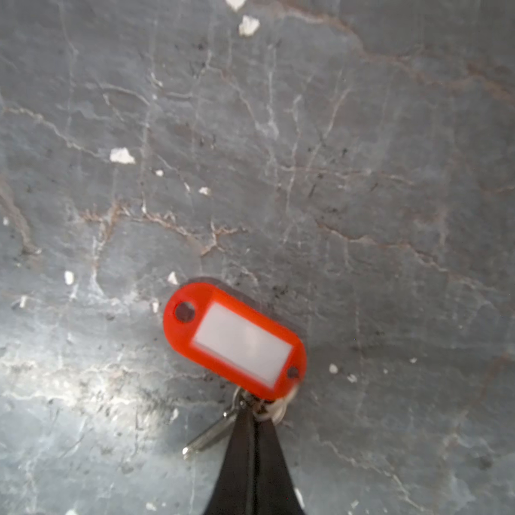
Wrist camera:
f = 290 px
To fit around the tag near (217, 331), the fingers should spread 0.9in.
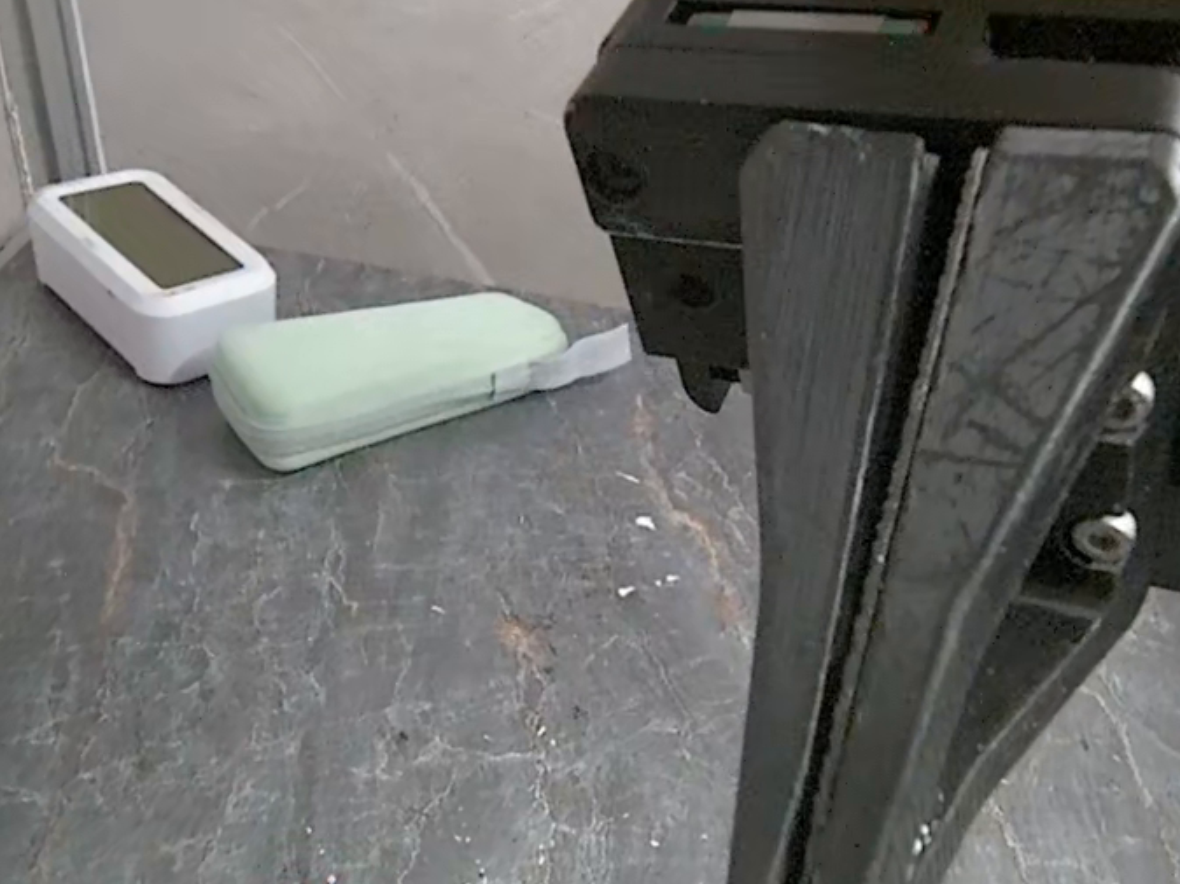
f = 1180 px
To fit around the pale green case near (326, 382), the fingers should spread 2.6in.
